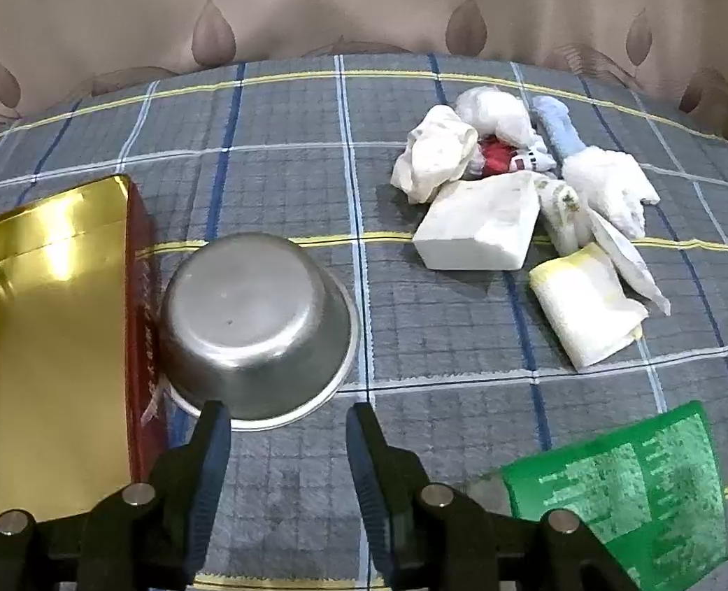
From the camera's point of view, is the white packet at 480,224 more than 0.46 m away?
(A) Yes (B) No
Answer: B
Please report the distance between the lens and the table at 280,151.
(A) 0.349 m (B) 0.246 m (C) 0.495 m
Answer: A
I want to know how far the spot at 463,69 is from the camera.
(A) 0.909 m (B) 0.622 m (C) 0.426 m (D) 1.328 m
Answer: C
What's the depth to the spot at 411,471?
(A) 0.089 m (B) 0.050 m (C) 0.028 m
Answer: A
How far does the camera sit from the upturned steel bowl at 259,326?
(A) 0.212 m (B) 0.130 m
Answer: A
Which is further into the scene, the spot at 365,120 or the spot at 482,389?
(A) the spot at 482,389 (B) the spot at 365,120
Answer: B
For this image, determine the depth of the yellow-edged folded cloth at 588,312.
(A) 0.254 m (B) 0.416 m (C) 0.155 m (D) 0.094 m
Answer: A
